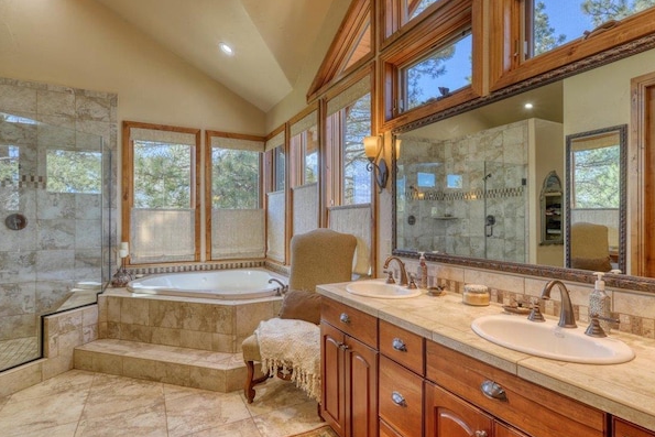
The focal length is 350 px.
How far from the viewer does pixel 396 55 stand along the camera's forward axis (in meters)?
2.38

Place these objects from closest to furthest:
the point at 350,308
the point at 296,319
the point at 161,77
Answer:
the point at 350,308 → the point at 296,319 → the point at 161,77

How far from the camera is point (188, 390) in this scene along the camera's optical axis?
107 inches

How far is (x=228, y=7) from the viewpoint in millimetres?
3097

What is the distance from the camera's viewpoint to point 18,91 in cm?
357

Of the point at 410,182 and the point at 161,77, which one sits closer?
the point at 410,182

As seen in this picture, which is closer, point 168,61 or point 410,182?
point 410,182

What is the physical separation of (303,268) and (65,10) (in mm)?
3890

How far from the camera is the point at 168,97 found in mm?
4370

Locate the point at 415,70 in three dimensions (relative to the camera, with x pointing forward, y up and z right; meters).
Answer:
(2.39, 1.03, 0.61)

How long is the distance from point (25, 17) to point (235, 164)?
2.57m

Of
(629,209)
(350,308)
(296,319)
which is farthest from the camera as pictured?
(296,319)

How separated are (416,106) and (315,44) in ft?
5.34

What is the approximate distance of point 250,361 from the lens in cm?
244

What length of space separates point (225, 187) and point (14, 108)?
89.2 inches

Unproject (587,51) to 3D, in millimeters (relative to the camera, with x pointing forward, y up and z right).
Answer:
(1328, 650, 1010)

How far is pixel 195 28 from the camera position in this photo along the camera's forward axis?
3653mm

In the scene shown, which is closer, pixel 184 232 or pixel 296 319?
pixel 296 319

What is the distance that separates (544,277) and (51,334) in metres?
3.62

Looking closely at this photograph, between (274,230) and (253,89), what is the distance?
1844 mm

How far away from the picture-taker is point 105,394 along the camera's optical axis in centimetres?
263

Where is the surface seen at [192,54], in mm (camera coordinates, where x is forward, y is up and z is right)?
(4223, 2008, -1657)

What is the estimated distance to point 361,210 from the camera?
9.34 ft
